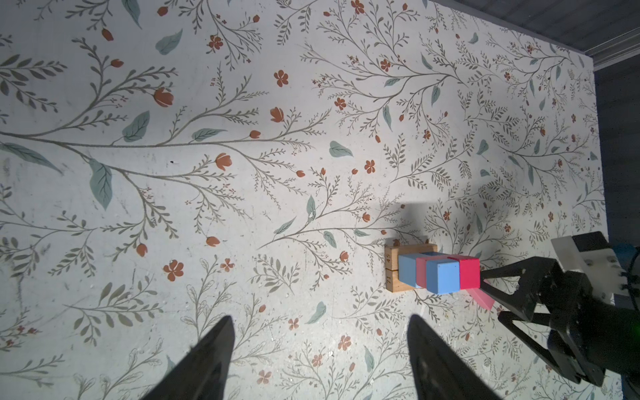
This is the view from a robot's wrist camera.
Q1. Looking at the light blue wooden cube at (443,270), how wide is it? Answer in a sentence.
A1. Measured across, the light blue wooden cube at (443,270) comes to 3.4 centimeters.

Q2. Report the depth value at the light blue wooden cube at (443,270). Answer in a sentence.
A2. The light blue wooden cube at (443,270) lies at roughly 22.4 centimeters from the camera.

